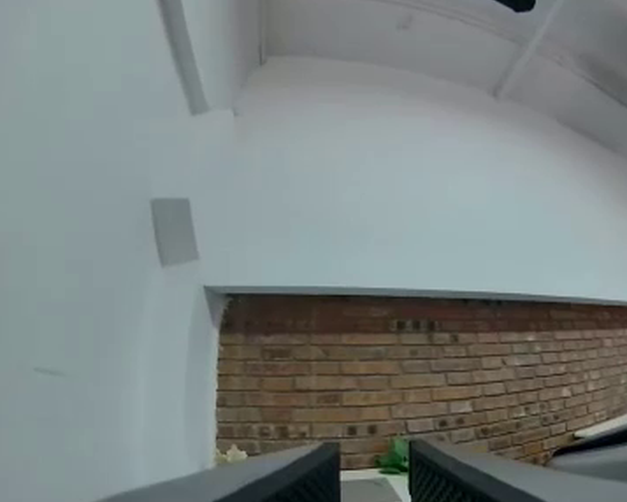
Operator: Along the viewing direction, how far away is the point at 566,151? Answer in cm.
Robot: 143.6
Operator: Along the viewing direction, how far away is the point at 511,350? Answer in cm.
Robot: 90.9
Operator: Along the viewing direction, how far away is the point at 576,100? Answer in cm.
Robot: 146.7
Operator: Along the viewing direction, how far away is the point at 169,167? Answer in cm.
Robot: 94.8
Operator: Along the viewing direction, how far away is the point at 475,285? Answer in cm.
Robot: 92.0
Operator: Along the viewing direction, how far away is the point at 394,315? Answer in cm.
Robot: 102.0
